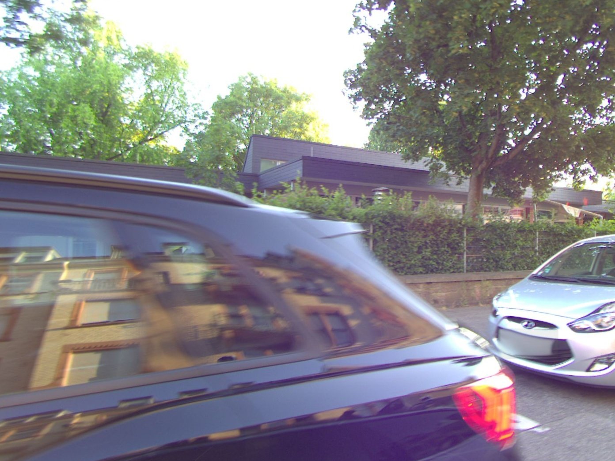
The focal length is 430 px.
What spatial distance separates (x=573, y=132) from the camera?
9.65m

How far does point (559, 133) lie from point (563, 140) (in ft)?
0.97

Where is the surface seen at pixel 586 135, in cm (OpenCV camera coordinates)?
(765, -240, 1038)

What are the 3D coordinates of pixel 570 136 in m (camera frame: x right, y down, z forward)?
(6.74, -2.20, 9.70)

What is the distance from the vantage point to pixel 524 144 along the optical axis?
12.2 metres

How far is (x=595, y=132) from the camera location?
36.4ft

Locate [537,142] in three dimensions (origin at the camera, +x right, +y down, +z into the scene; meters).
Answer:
(6.40, -2.21, 10.55)

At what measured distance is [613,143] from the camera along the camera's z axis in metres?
10.5

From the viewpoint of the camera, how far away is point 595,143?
11.0 m

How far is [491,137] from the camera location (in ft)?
32.4

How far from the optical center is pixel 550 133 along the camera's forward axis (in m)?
10.0

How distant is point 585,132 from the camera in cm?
1105

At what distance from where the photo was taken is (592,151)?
1017cm
